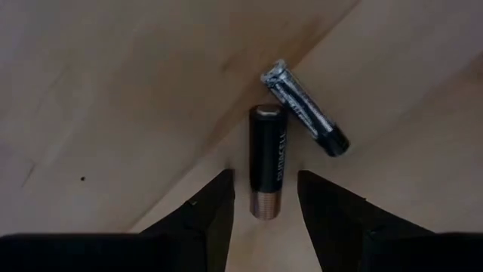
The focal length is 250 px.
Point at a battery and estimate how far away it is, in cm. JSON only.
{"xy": [267, 114], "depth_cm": 8.8}
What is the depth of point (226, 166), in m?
0.109
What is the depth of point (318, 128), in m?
0.092
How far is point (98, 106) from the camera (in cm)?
9.2
